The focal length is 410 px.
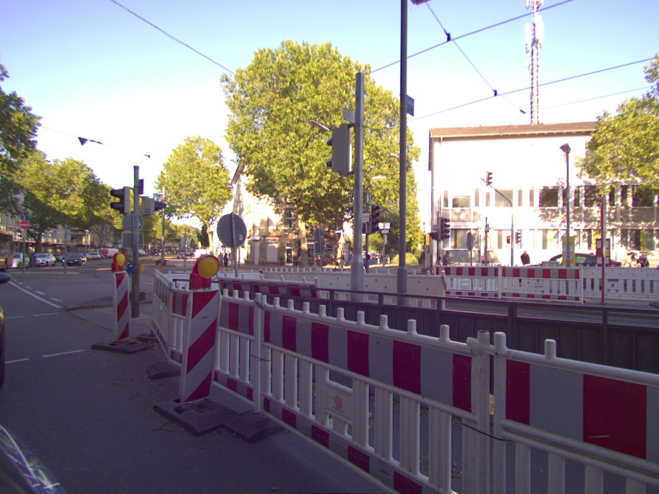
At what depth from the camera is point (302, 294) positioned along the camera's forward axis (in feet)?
17.6

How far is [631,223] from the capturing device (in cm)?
3420

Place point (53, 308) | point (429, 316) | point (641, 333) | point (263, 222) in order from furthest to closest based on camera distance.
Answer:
point (263, 222) → point (53, 308) → point (429, 316) → point (641, 333)

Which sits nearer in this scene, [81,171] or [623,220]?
[623,220]

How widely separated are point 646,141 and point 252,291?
2959cm

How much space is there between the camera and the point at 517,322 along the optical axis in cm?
896

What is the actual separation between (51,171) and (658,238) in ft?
258

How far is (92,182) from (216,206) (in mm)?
30291

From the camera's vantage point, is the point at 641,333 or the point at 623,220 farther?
the point at 623,220

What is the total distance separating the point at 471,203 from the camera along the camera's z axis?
3718cm

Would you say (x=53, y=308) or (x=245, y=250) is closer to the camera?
(x=53, y=308)

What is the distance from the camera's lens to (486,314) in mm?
10285

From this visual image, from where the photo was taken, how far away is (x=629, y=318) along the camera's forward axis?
9338 mm

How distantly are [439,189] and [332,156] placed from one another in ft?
113

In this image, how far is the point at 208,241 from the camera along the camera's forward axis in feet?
259

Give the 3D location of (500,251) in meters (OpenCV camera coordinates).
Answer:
(15.51, 0.36, 36.80)

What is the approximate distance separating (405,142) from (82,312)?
31.0ft

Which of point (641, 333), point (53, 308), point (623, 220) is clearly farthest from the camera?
point (623, 220)

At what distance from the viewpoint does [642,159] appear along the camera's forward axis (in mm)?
25911

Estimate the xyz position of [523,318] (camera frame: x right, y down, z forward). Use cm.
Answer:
(466, 166, 971)

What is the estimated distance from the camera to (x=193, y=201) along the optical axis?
61667 mm

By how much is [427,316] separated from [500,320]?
164 centimetres

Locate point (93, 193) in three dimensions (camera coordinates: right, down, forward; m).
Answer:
(-40.09, -8.81, 71.30)
